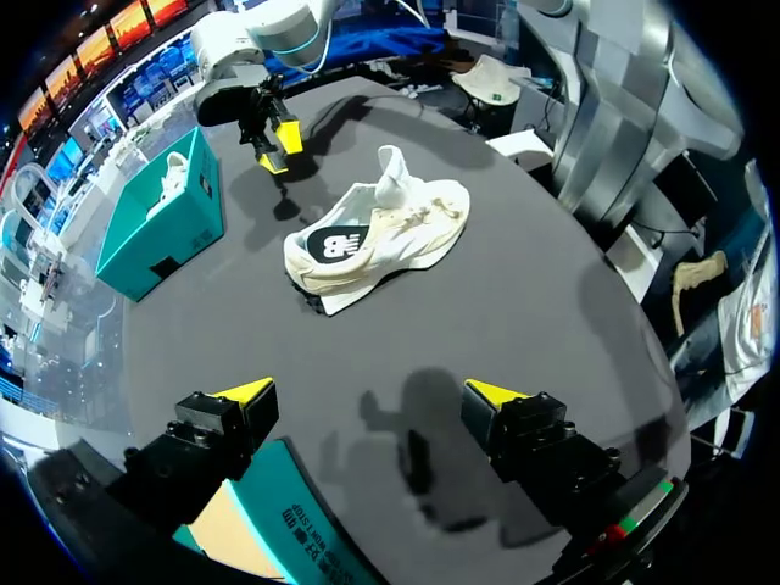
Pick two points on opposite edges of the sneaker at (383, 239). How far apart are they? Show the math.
Real size ≈ 13.7 cm
Opposite edges: (342, 196), (412, 269)
Apparent size = √((412 − 342)² + (269 − 196)²) = 101 px
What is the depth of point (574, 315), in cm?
31.4
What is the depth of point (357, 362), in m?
0.320
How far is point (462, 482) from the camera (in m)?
0.242
